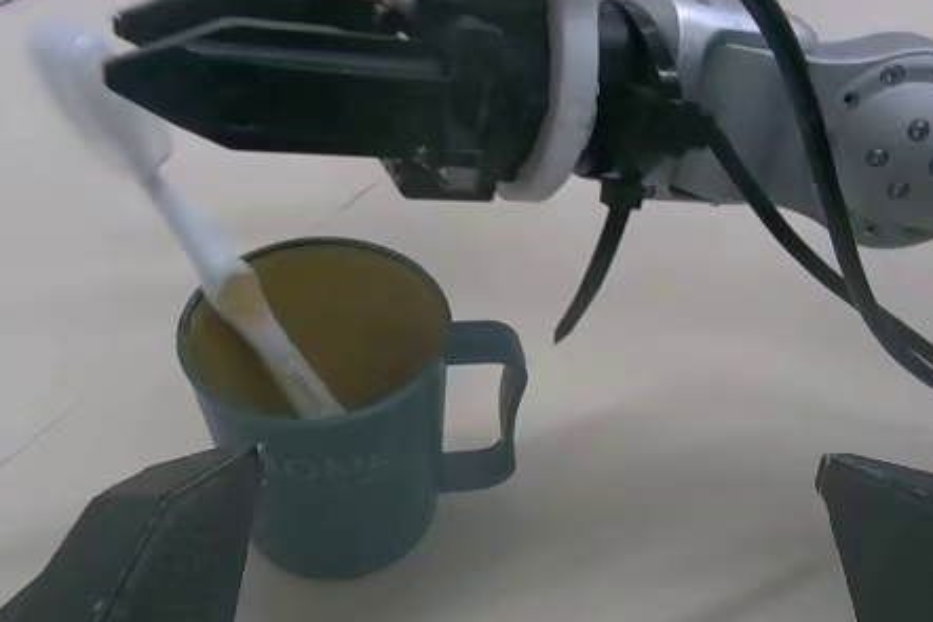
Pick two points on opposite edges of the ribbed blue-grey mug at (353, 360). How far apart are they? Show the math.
Physical span ~ 10.5 cm
Endpoints: (303, 239), (424, 531)
Span in the image = sqrt((424 - 303)**2 + (531 - 239)**2) = 316 px
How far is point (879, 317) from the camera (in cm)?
25.3
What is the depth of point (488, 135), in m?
0.204
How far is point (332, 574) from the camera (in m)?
0.285
